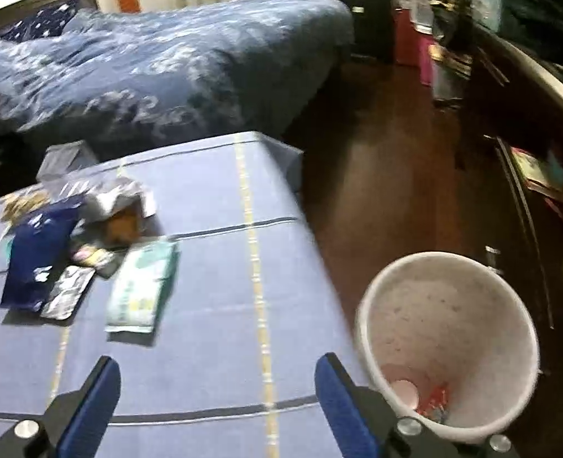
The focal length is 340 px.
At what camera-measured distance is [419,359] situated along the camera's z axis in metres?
0.488

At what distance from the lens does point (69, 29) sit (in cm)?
167.2

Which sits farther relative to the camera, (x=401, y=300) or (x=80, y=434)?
(x=401, y=300)

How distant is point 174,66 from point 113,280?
0.456 m

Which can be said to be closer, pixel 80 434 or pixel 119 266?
pixel 80 434

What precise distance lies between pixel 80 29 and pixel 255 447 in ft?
8.168

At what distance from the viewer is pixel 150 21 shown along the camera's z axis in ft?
5.703

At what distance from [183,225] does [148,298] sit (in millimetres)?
98

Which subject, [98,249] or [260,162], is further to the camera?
[260,162]

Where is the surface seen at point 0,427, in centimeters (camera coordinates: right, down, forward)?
(-20.4, 14.4, 15.3)

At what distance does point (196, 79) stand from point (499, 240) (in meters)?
0.725

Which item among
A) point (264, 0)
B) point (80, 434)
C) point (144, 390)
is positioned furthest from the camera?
point (264, 0)

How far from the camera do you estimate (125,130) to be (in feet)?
1.780

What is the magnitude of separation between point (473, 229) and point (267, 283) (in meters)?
0.927

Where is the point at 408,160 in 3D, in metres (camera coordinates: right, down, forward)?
(0.546, -0.300, 1.366)

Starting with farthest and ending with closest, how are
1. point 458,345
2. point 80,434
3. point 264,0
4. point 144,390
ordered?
1. point 264,0
2. point 458,345
3. point 144,390
4. point 80,434

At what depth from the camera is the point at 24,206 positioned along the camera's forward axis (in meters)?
0.322

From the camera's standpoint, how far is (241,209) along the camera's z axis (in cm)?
32.6

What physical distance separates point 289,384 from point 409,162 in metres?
1.331

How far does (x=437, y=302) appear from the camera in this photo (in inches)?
16.60

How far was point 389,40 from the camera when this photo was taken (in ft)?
7.479

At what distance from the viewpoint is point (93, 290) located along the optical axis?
254 mm

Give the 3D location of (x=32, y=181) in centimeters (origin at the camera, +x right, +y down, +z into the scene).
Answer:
(-66.5, -15.5, 74.0)
